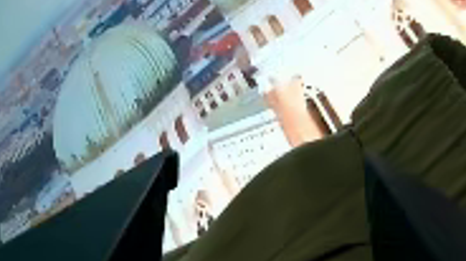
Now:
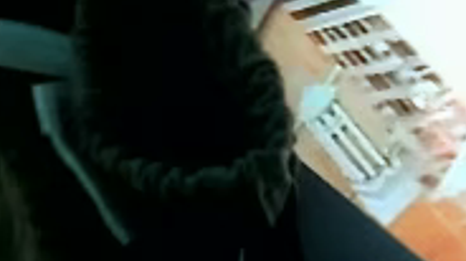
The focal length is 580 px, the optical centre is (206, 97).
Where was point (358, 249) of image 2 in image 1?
on the gripper
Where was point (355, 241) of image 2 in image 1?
on the gripper
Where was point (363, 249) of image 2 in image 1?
on the gripper
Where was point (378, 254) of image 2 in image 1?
on the gripper
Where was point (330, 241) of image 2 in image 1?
on the gripper
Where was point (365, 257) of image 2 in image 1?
on the gripper
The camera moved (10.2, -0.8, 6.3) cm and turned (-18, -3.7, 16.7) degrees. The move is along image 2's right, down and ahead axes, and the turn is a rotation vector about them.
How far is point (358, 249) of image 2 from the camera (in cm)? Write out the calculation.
In image 1: it moves with the camera, so can't triangulate
Estimated depth ~ 10.6 cm
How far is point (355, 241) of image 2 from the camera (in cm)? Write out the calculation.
In image 1: it moves with the camera, so can't triangulate
Estimated depth ~ 10.8 cm
